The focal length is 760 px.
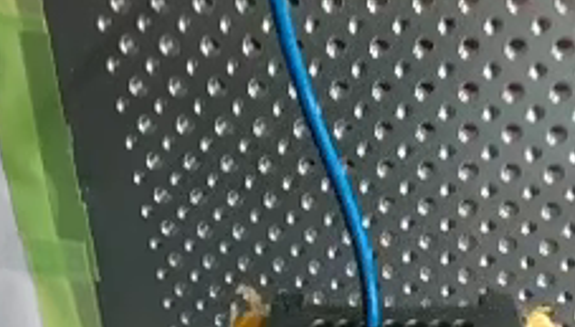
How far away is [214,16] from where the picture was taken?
1.185 feet

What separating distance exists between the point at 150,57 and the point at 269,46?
59 mm

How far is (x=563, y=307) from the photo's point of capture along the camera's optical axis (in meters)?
0.376

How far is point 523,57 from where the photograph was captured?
32.9 cm

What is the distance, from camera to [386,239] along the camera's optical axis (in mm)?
389

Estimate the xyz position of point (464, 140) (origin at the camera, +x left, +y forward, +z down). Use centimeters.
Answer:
(-8.3, 35.3, -1.1)

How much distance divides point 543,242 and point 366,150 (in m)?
0.099

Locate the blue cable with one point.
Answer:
(330, 150)

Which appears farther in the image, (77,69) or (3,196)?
(3,196)

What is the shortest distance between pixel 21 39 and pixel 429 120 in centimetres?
20.0

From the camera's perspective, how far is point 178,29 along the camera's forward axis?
36.9cm

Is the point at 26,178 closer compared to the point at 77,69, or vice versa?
the point at 77,69

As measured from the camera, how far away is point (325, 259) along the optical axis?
0.402 m

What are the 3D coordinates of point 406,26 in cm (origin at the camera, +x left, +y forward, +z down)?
(-5.3, 34.2, -6.1)

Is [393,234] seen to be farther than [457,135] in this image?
Yes

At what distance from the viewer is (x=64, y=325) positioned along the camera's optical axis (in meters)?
0.472

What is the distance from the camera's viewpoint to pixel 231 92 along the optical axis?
0.375m

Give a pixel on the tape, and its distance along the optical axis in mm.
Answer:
(31, 166), 426 mm

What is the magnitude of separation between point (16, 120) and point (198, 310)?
13.8 centimetres
